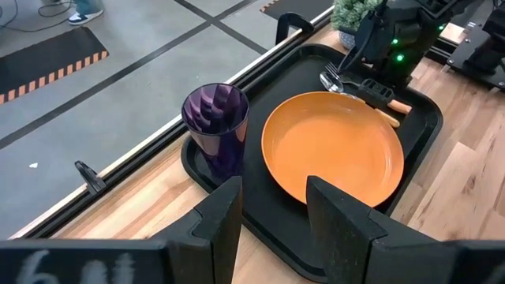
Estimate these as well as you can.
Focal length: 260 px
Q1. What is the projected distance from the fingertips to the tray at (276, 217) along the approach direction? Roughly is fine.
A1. Approximately 26 cm.

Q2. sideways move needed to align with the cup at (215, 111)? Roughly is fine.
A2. Left 7 cm.

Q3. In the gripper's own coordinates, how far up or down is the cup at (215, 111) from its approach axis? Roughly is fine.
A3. Down 3 cm.

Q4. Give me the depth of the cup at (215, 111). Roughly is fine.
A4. Approximately 38 cm.

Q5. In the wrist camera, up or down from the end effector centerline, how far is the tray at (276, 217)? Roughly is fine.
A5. Down 21 cm.

